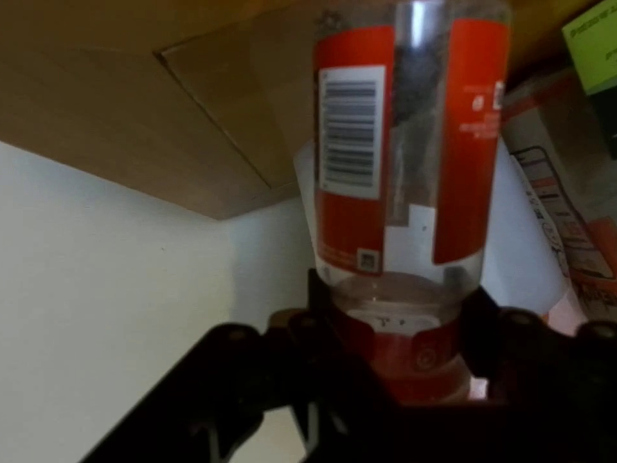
I want the depth gap: how far behind the spot at (213,118) is the spot at (529,252)?
approximately 0.07 m
Please give distance of the bottle at (412,161) from the spot at (529,252).
approximately 0.21 m
How far would I have to move to get from the spot at (120,400) to the spot at (213,118) in a straight line?
approximately 0.41 m
The spot at (434,184) vs the spot at (496,186): is the first one farther from the camera? Reply YES or NO.
NO
